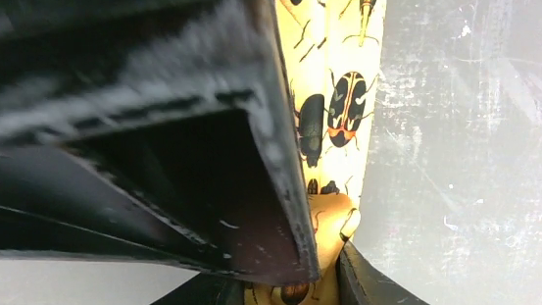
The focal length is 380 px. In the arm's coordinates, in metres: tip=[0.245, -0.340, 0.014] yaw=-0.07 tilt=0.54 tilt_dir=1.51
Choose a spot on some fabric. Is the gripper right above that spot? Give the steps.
Fabric: at (329, 1)
Spot straight below the gripper: (292, 241)
Error right in the picture ≈ 0.011 m
Error up in the picture ≈ 0.084 m
Picture right, in the arm's axes = (cos(yaw), sin(yaw)) = (cos(-0.07), sin(-0.07)) = (0.998, -0.070)
Picture up, in the arm's axes = (-sin(yaw), cos(yaw)) = (0.070, 0.998)
Move = error right * picture right + error up * picture up = 0.011 * (0.998, -0.070) + 0.084 * (0.070, 0.998) = (0.017, 0.083) m
New position = tip + move = (0.245, -0.340) + (0.017, 0.083) = (0.262, -0.257) m
Length of the move = sqrt(0.017^2 + 0.083^2) = 0.085 m
Lined up (within 0.02 m)? 0.085 >= 0.02, so no
